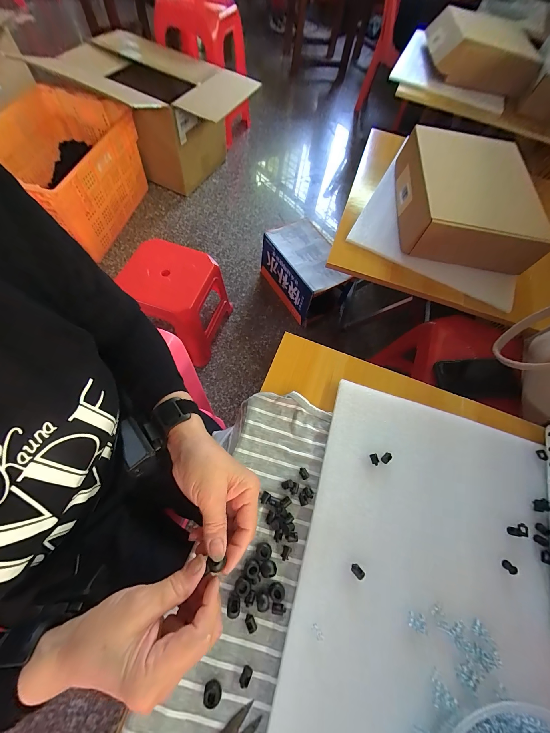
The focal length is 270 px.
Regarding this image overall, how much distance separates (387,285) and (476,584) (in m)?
0.505

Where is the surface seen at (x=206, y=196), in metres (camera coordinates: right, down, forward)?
(-0.363, -0.896, 1.424)

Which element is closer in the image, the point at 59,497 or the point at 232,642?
the point at 59,497

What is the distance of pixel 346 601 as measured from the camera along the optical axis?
0.969 feet

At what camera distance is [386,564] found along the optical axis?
1.015 ft

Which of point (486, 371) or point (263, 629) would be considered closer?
point (263, 629)

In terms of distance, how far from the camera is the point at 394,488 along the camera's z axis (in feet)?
1.121

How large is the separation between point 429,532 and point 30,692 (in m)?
0.394

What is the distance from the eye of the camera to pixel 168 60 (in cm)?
117.1

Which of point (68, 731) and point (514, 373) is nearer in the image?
point (514, 373)

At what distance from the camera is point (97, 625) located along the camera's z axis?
0.670 feet

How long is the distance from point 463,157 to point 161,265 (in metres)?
0.944

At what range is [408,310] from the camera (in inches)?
41.05

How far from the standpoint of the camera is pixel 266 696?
266mm

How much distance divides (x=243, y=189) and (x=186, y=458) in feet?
5.154

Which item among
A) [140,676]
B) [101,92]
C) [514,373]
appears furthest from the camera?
[101,92]

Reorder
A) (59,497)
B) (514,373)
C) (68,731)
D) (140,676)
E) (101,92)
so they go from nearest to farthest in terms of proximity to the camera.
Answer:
(140,676) < (59,497) < (514,373) < (68,731) < (101,92)

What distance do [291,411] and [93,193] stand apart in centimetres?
123.0

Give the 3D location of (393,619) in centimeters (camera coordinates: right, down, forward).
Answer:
(12.7, 27.1, 28.9)

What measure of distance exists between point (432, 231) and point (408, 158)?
0.282 m

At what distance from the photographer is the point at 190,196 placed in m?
1.383

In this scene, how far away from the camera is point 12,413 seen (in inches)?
7.42

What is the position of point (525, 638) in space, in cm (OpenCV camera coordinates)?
(27.6, 30.1, 29.8)
